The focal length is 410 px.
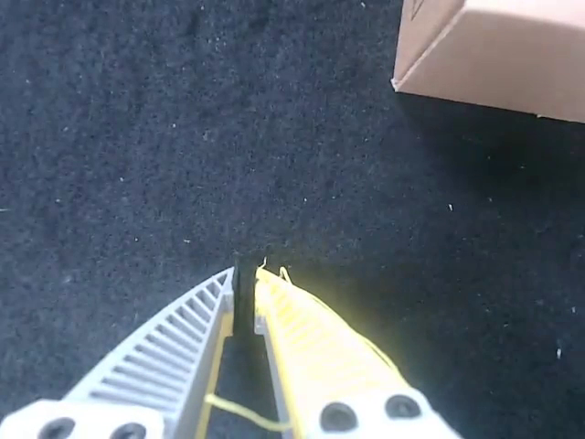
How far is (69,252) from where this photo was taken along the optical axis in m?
0.139

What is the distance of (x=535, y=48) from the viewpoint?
0.100 metres

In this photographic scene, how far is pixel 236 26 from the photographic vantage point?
145 millimetres

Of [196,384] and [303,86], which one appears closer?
[196,384]

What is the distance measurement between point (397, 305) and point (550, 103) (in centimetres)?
8.0

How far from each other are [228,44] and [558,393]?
161mm

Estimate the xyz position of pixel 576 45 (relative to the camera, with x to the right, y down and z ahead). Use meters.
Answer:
(0.067, -0.039, 0.095)

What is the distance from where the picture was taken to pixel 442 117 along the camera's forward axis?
0.468 feet

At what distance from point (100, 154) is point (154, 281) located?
4.7cm

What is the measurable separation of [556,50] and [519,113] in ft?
0.152

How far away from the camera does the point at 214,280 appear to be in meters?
0.118

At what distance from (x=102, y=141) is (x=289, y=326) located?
9.1cm

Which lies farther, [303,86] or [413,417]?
[303,86]

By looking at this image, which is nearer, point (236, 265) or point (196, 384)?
point (196, 384)

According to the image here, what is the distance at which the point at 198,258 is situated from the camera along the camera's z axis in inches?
5.47

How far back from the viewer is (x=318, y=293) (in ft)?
0.453

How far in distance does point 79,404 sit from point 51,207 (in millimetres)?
86

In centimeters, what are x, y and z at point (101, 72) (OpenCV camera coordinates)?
(-6.2, -4.9, 14.4)

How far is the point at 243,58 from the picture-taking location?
14.4 centimetres

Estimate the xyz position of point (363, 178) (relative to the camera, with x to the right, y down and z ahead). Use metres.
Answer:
(0.028, -0.012, 0.141)

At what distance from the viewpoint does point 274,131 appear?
0.467 ft
